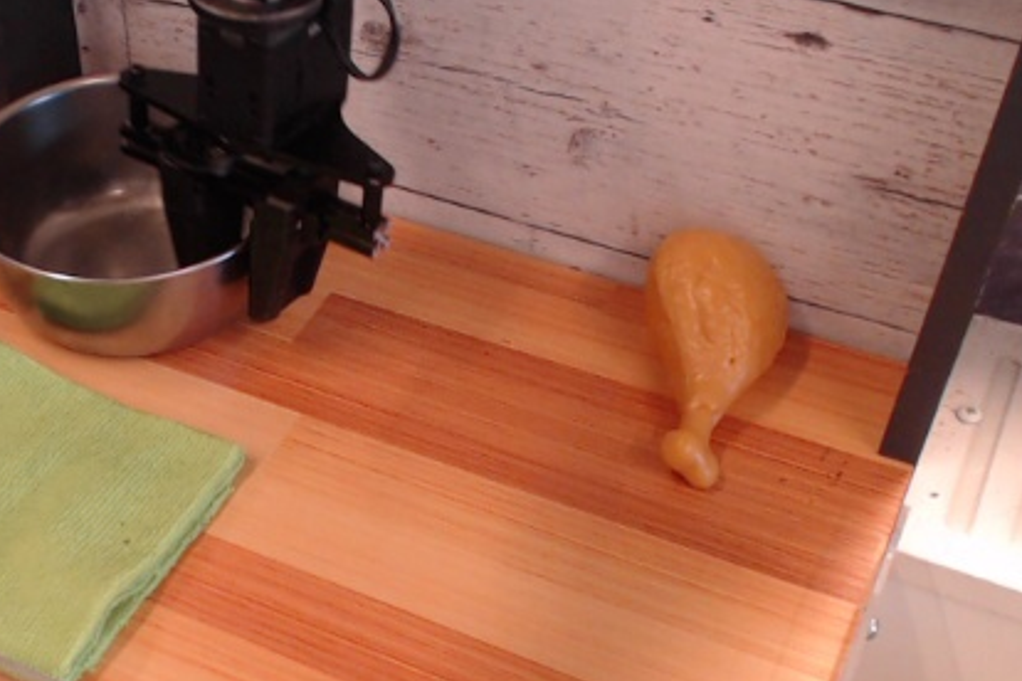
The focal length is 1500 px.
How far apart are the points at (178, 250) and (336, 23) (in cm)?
9.4
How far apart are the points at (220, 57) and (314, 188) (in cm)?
4.9
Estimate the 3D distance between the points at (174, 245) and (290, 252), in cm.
5.0
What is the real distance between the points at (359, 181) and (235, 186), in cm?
5.1
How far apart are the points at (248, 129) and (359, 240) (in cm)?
4.8
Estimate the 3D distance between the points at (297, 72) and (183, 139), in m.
0.050
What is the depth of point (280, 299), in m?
0.494
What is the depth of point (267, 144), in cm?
46.1
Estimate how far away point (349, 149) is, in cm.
46.4
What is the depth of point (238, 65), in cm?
44.8
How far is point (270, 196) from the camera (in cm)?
47.5
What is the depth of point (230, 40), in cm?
44.4
